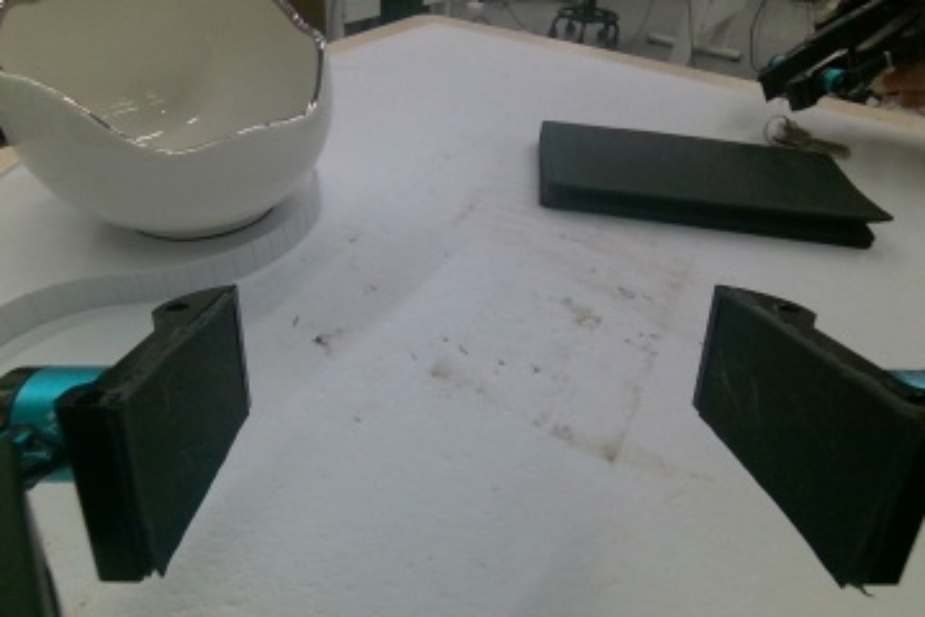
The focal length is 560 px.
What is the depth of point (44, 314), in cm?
22.8
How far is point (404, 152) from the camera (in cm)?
37.4
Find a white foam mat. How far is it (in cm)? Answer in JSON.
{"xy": [456, 320], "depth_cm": 24.6}
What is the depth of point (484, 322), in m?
0.245
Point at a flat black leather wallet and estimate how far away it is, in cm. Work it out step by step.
Location: (702, 181)
Edges: (539, 161), (875, 204)
Size in pixels = √((875 − 539)² + (204 − 161)²) = 339 px
True size ≈ 19.2 cm
Distance = focal length × true size / size in pixels = 560 × 19.2 / 339 = 31.7 cm
